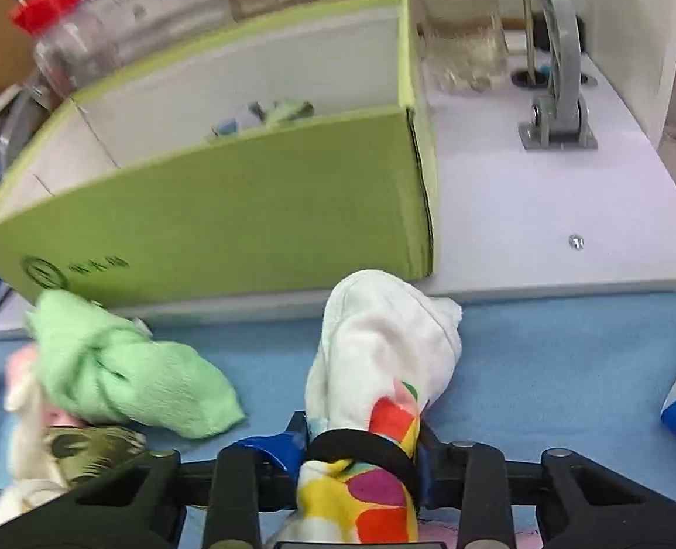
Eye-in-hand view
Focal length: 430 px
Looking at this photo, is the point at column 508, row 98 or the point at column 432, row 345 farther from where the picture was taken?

point at column 508, row 98

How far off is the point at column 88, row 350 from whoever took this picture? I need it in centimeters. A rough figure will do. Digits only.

19

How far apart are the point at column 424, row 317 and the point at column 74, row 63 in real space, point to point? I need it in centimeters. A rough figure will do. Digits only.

35

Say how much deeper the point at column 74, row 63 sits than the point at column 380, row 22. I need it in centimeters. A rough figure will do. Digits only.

5

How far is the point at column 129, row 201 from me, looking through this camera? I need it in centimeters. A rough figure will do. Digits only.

17

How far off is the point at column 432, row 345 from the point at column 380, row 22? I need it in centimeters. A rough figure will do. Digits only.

21

